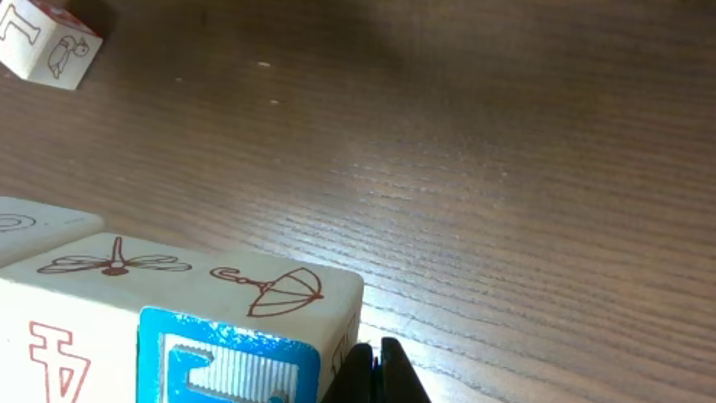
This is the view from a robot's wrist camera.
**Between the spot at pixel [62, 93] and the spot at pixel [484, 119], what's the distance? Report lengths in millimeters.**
Around 209 mm.

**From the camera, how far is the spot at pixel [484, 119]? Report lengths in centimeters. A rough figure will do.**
The depth is 19 cm.

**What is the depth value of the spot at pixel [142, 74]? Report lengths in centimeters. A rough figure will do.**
I'd say 23 cm.

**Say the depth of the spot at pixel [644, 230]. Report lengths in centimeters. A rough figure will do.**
The depth is 18 cm.

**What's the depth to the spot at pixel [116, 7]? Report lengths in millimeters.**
I'd estimate 230 mm.

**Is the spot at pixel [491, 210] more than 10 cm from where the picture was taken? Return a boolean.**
True

